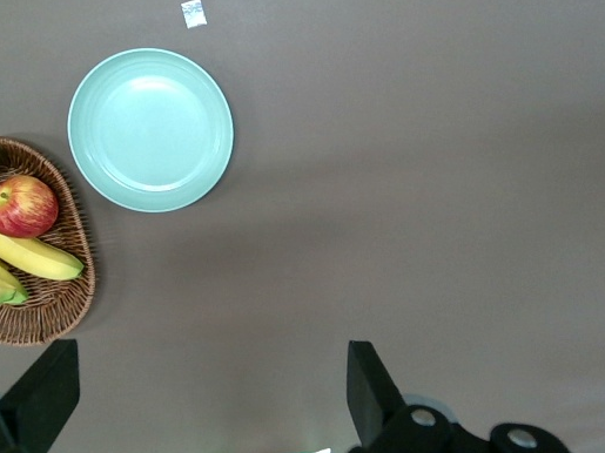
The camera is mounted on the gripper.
**From the camera's view, which side of the apple, left or right, is nearer to the gripper?**
right

**Should someone behind the camera, looking the same way, grab the apple with their left or right hand to avoid reaching across their body?**
left

